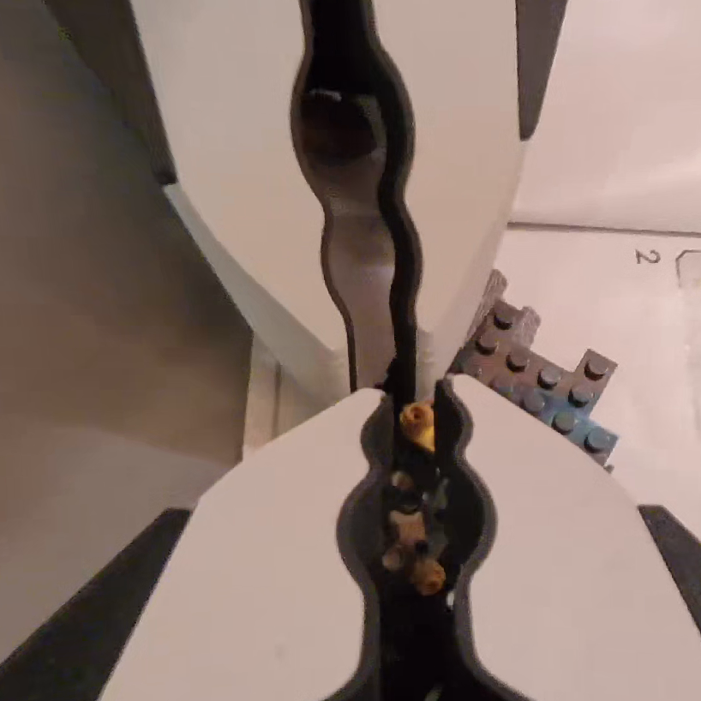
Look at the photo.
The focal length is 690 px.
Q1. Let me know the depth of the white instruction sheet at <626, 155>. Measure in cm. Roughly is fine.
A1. Its depth is about 19 centimetres.

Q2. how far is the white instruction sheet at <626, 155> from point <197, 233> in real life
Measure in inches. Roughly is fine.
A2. The distance is about 5 inches.

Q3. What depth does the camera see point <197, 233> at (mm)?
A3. About 130 millimetres from the camera.

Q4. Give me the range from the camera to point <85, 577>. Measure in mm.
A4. 149 millimetres or so.

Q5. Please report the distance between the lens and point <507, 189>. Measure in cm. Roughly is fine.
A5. Somewhere near 13 centimetres.

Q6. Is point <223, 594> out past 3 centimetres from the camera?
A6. Yes

